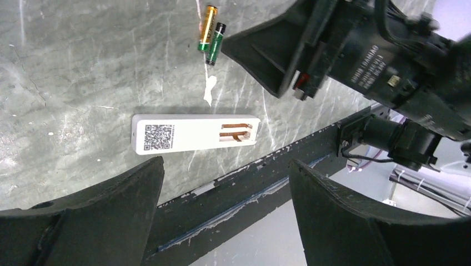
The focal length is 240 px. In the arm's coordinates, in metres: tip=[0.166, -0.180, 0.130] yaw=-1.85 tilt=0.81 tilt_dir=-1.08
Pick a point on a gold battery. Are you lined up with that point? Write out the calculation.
Gold battery: at (211, 10)
Where the gripper would land, going straight down: (163, 121)
Gap right in the picture ≈ 0.060 m
Gap up in the picture ≈ 0.099 m
Picture right, in the arm's axes = (cos(yaw), sin(yaw)) = (cos(-1.85), sin(-1.85)) = (-0.276, -0.961)
Picture up, in the arm's axes = (-sin(yaw), cos(yaw)) = (0.961, -0.276)
Move = gap right × picture right + gap up × picture up = 0.060 × (-0.276, -0.961) + 0.099 × (0.961, -0.276) = (0.079, -0.085) m
Goal = tip + move = (0.166, -0.180) + (0.079, -0.085) = (0.245, -0.265) m
Distance to move = √(0.079² + (-0.085)²) = 0.116 m
Lined up (within 0.02 m)? 0.116 ≥ 0.02, so no
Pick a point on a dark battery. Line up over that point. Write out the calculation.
Dark battery: at (218, 35)
Where the gripper would land, going straight down: (163, 121)
Gap right in the picture ≈ 0.068 m
Gap up in the picture ≈ 0.078 m
Picture right, in the arm's axes = (cos(yaw), sin(yaw)) = (cos(-1.85), sin(-1.85)) = (-0.276, -0.961)
Picture up, in the arm's axes = (-sin(yaw), cos(yaw)) = (0.961, -0.276)
Move = gap right × picture right + gap up × picture up = 0.068 × (-0.276, -0.961) + 0.078 × (0.961, -0.276) = (0.056, -0.087) m
Goal = tip + move = (0.166, -0.180) + (0.056, -0.087) = (0.222, -0.267) m
Distance to move = √(0.056² + (-0.087)²) = 0.103 m
Lined up to begin with (within 0.02 m)? 0.103 ≥ 0.02, so no
